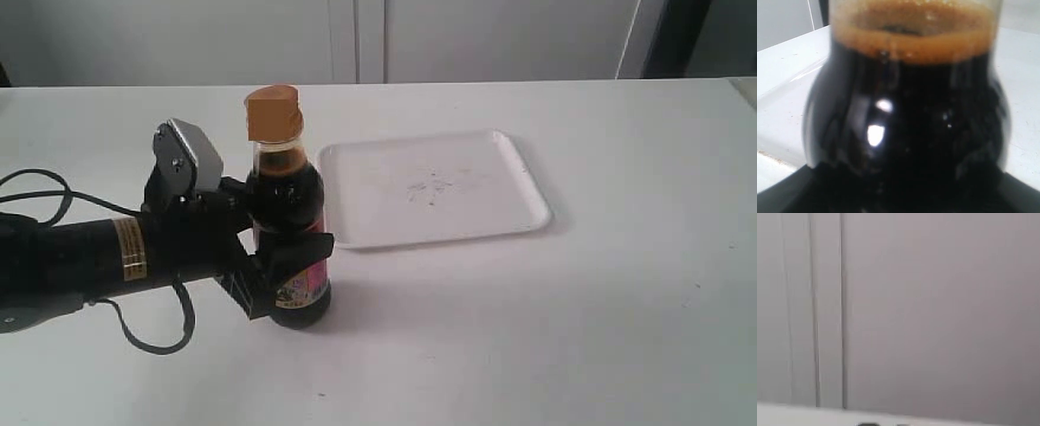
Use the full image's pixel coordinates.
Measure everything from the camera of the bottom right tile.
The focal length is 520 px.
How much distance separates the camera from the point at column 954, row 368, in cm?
Roughly 118.5 cm from the viewpoint.
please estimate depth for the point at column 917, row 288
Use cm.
It's 111.4 cm away.
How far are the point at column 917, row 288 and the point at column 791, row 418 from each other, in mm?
Close to 492 mm.
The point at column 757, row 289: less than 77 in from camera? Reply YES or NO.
YES.
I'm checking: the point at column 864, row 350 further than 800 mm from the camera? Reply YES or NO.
YES.
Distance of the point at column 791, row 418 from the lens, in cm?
I'd say 70.6 cm.
